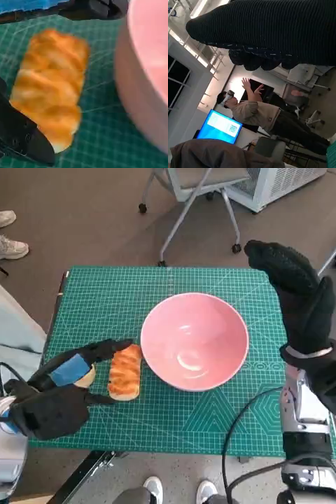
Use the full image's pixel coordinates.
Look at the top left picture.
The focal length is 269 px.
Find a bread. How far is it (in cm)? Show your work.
Position in the image: (50, 84)
Endpoints: (16, 77), (79, 99)
Size in pixels = sqrt((79 - 16)^2 + (99 - 77)^2) = 67 px
Physical size: about 5.5 cm
Distance = focal length * physical size / size in pixels = 269 * 5.5 / 67 = 22.1 cm
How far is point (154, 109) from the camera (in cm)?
19.1
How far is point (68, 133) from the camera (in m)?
0.198
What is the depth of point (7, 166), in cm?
21.1
